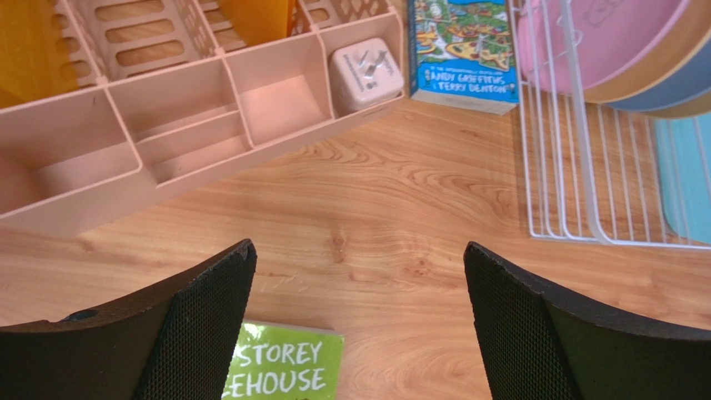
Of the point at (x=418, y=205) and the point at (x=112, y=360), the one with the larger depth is the point at (x=418, y=205).
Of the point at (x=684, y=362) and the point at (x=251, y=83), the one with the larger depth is the point at (x=251, y=83).
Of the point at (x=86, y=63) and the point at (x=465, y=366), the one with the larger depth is the point at (x=465, y=366).
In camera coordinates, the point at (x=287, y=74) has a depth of 33.7 cm.
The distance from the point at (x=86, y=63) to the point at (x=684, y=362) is 41.7 cm.
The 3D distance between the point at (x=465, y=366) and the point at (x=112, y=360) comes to 36.9 cm.
